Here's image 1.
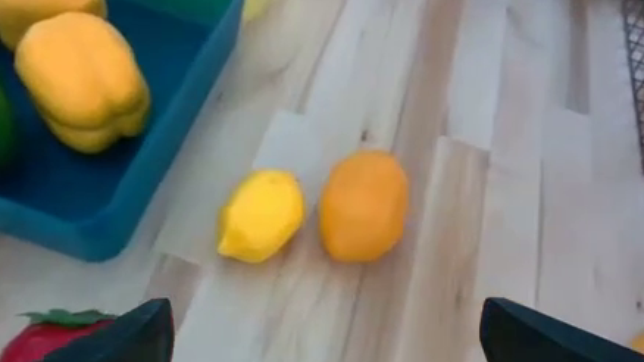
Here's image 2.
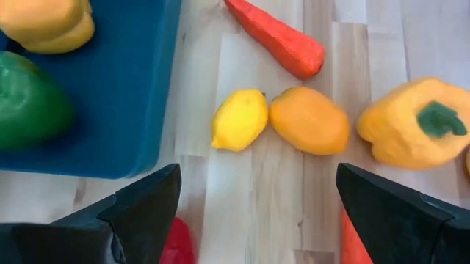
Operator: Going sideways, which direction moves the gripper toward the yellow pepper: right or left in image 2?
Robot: Right.
